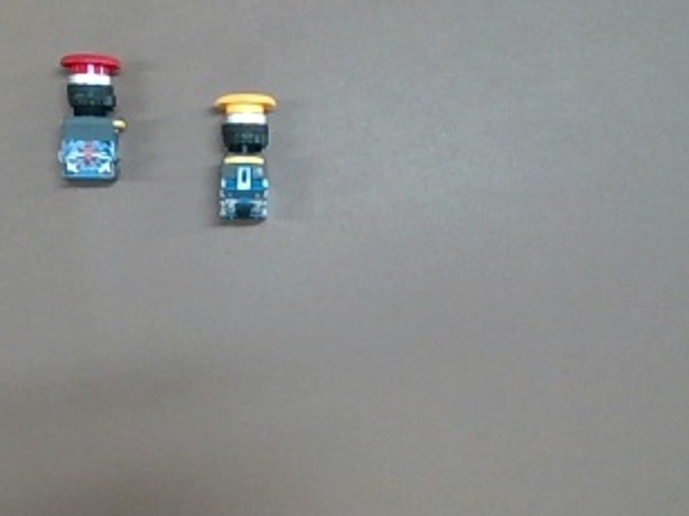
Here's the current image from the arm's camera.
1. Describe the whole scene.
Two mushroom-head push buttons lie on a plain, brownish-grey surface, one with a red cap and the other with a yellow-orange cap. Both have black collars and switch blocks below them, and they sit towards the upper left. The rest of the surface is empty.
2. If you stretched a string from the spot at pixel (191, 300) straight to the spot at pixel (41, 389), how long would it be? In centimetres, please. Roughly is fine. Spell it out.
twelve centimetres
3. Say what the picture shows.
The picture shows two push-button switches, one red-capped and one yellow-orange-capped, lying on a plain brownish-grey surface.
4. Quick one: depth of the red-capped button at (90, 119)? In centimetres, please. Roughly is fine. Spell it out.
fifty-four centimetres
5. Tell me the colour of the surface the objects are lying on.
The surface is a brownish grey.
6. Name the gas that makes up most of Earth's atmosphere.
Nitrogen makes up most of Earth's atmosphere.
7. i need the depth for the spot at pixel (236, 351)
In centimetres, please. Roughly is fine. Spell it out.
fifty-eight centimetres
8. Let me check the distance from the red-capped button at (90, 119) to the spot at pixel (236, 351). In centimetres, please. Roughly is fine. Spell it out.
eighteen centimetres
